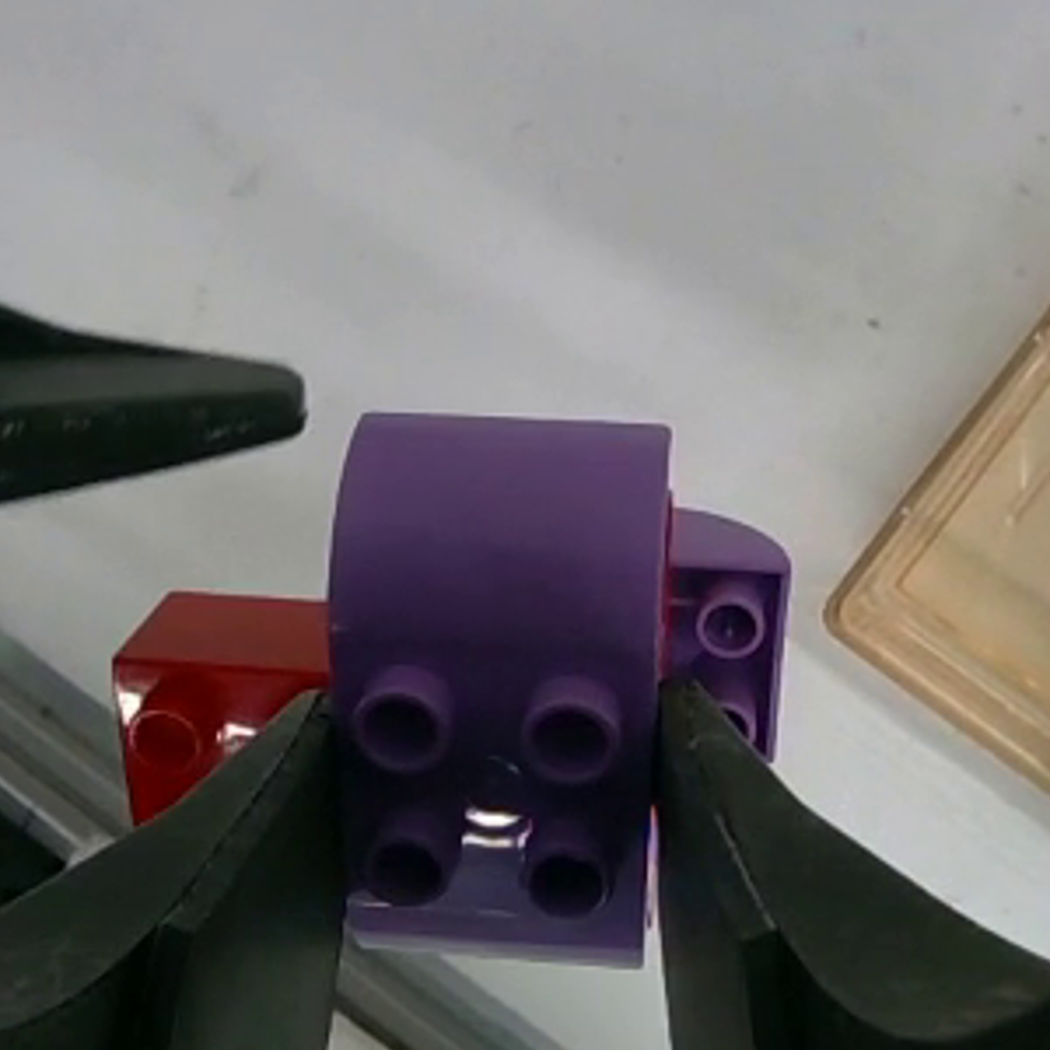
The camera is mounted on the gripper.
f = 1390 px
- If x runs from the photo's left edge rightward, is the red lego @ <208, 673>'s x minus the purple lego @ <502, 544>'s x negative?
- yes
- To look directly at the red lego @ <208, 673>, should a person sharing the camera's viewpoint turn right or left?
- left
